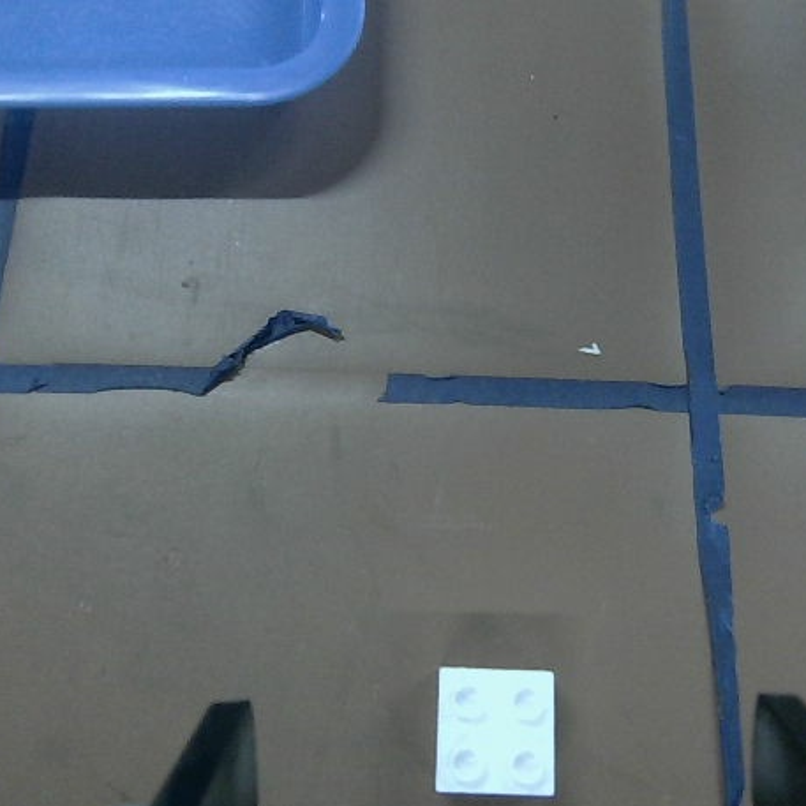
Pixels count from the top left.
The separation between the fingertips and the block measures 62 mm.
